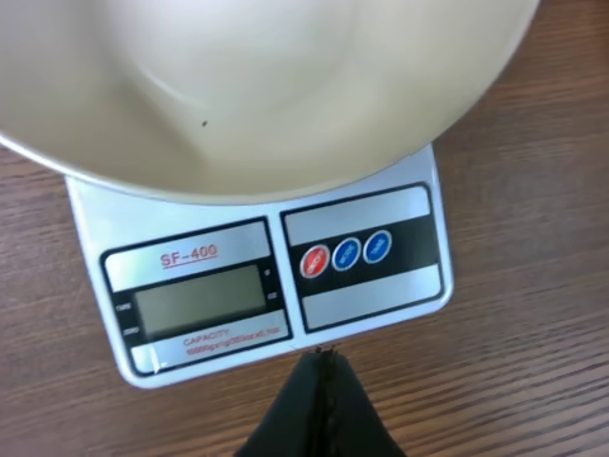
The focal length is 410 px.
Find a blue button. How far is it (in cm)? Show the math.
Position in the image: (377, 245)
Endpoints: (365, 259), (390, 234)
Size in pixels = √((390 − 365)² + (259 − 234)²) = 35 px
Real size ≈ 1.6 cm
Distance from the camera = focal length × real size / size in pixels = 410 × 1.6 / 35 = 18.7 cm
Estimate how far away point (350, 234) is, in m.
0.180
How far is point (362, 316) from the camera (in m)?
0.187
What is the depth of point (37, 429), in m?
0.179
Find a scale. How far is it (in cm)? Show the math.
Position in the image: (234, 284)
Endpoints: (92, 285), (445, 235)
Size in pixels = √((445 − 92)² + (285 − 235)²) = 357 px
Real size ≈ 15.1 cm
Distance from the camera = focal length × real size / size in pixels = 410 × 15.1 / 357 = 17.3 cm
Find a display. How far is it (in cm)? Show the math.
Position in the image: (185, 304)
Endpoints: (141, 314), (261, 286)
Size in pixels = √((261 − 141)² + (314 − 286)²) = 123 px
Real size ≈ 5.0 cm
Distance from the camera = focal length × real size / size in pixels = 410 × 5.0 / 123 = 16.7 cm
